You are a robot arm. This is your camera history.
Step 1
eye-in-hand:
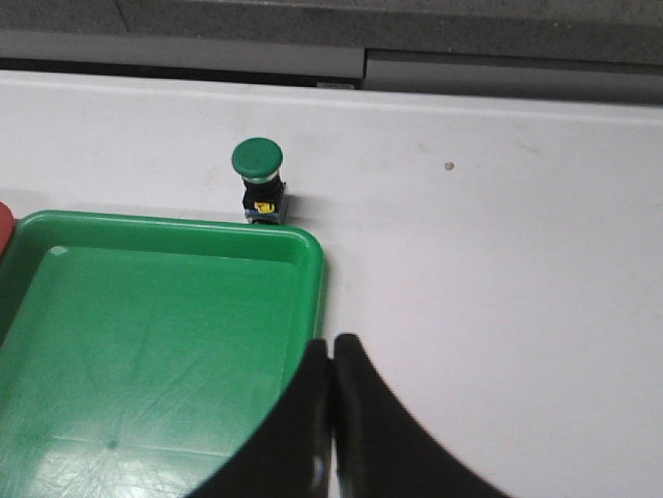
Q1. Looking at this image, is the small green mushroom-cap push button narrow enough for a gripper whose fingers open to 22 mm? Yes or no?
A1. no

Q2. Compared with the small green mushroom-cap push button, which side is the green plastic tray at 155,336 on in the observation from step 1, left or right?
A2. left

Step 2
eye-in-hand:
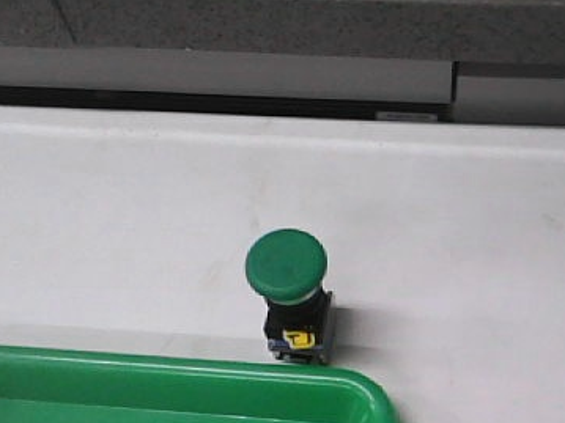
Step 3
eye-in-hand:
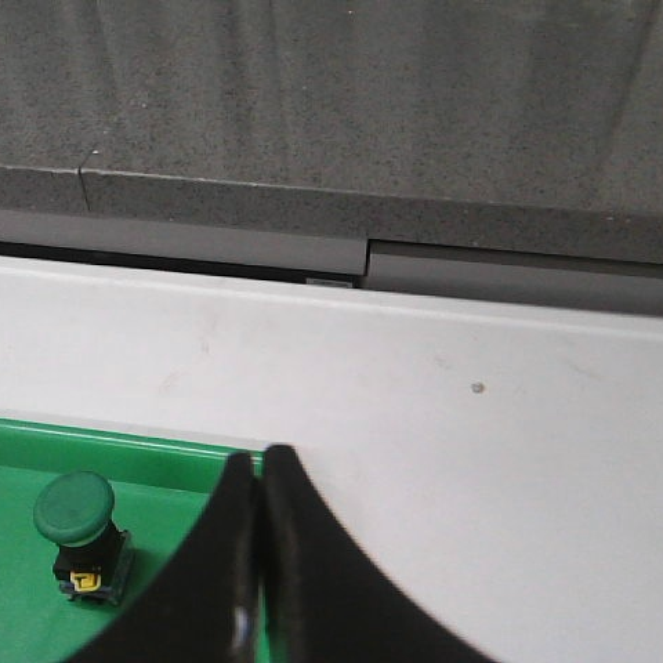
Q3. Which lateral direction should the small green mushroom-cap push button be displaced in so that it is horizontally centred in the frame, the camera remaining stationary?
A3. right

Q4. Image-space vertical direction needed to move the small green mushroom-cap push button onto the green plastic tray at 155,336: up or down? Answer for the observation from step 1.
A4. down

